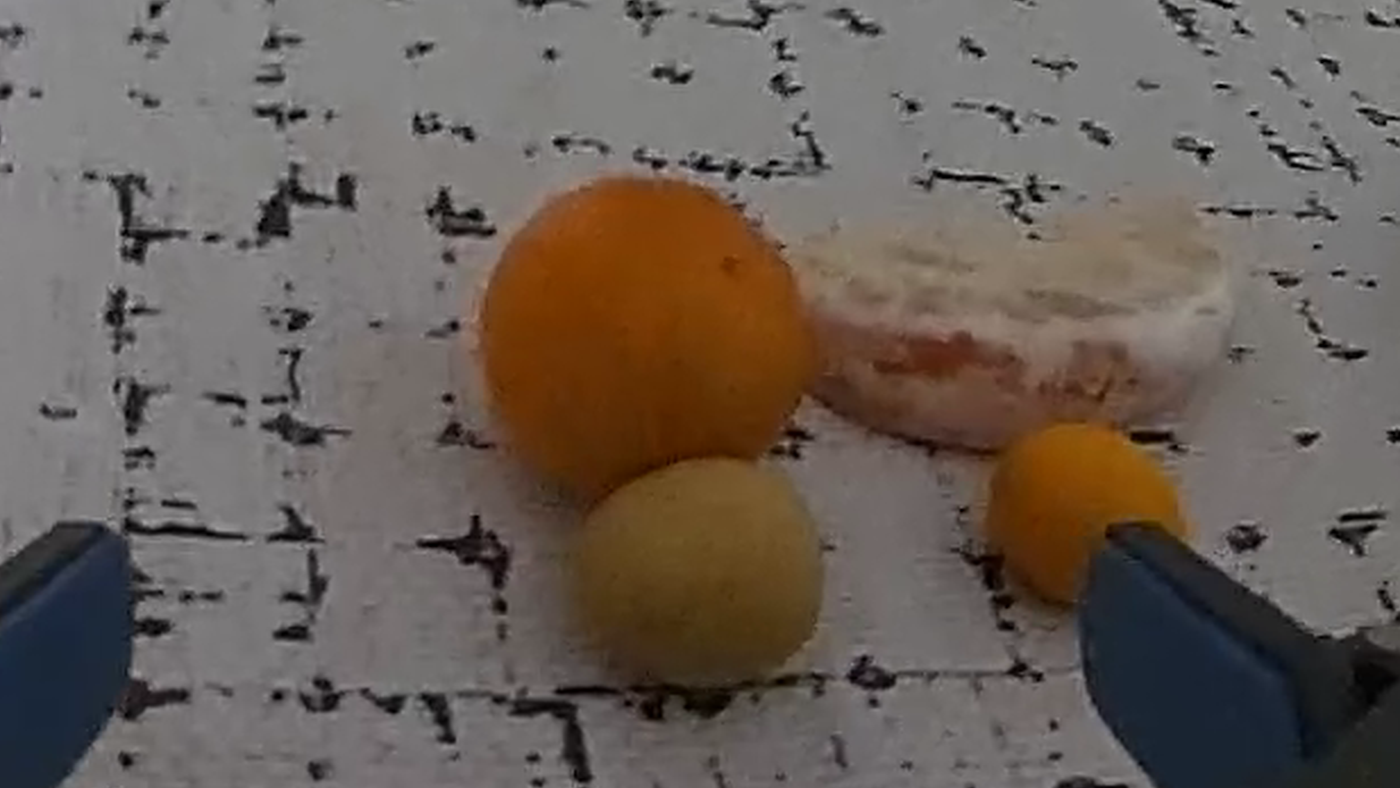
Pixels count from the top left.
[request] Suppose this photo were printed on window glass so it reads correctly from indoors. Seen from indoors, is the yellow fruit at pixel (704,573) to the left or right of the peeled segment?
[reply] left
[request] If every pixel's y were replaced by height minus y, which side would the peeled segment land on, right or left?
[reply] right
